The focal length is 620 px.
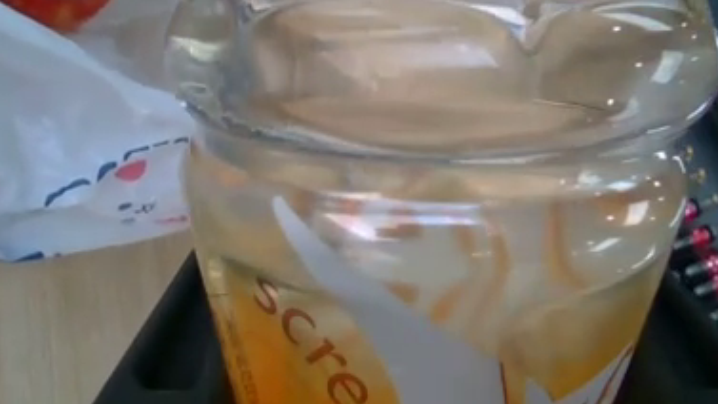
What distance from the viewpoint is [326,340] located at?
0.071 metres

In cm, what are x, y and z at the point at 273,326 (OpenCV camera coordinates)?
(-1.0, 1.5, 7.3)

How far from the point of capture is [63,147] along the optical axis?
0.181 metres

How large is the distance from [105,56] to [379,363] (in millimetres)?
265

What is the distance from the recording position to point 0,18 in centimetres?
15.6

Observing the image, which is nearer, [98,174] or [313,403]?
[313,403]

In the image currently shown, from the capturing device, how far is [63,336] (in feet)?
0.700

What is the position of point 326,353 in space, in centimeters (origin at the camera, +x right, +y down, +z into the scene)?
(-0.4, 1.8, 7.2)

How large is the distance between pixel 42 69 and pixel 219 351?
4.73 inches

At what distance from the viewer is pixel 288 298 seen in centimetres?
7.1

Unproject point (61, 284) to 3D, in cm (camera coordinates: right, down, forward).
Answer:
(-10.5, 3.0, 22.3)

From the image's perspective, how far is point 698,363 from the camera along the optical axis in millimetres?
80

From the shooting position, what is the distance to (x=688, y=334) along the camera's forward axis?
0.084 m

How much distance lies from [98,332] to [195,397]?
6.68 inches

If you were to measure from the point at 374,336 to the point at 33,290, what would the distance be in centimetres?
18.0

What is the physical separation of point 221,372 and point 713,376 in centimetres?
6.4

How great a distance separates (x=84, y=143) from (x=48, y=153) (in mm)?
10

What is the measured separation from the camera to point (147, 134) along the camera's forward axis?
19.7cm

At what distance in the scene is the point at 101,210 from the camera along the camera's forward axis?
0.200 metres
